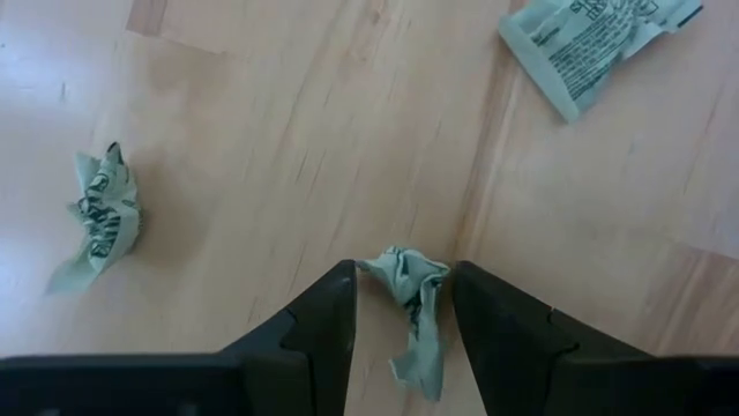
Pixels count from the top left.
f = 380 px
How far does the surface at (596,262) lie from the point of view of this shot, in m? The camera is 0.113 m from the surface at (596,262).
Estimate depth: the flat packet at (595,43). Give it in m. Depth: 0.108 m.
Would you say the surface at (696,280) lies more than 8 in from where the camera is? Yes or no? no
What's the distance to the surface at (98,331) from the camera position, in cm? About 12.7 cm from the camera.
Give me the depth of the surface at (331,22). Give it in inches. 4.7 in.
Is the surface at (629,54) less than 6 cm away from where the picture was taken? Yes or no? no
